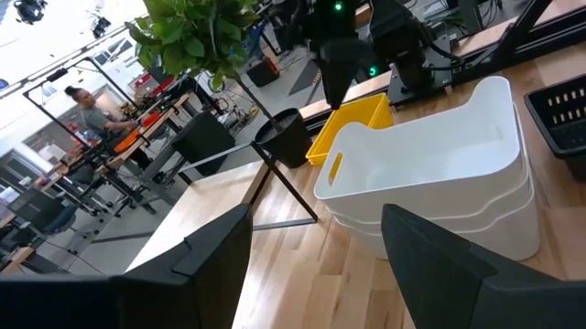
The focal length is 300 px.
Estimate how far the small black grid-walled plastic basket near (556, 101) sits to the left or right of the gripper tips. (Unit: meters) right 0.293 meters
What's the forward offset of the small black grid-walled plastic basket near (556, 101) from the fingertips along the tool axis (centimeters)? 25.1 centimeters
